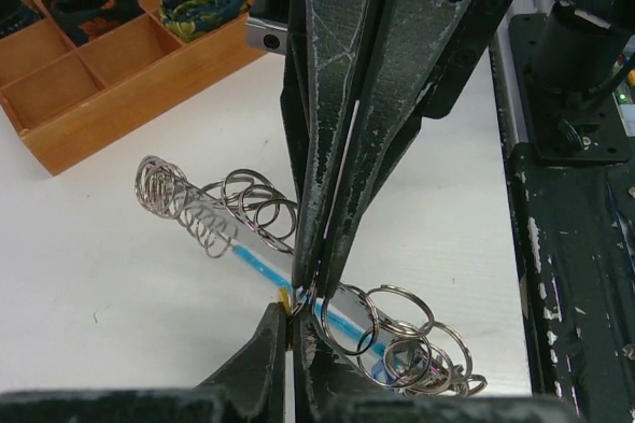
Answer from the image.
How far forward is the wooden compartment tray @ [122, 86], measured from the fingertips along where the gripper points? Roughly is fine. 28 cm or so.
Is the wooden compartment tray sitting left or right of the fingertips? The answer is left.
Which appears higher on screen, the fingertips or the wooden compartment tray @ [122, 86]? In the 2D image, the wooden compartment tray @ [122, 86] appears higher than the fingertips.
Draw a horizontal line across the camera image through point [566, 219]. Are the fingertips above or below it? In the camera image, the fingertips are below point [566, 219].
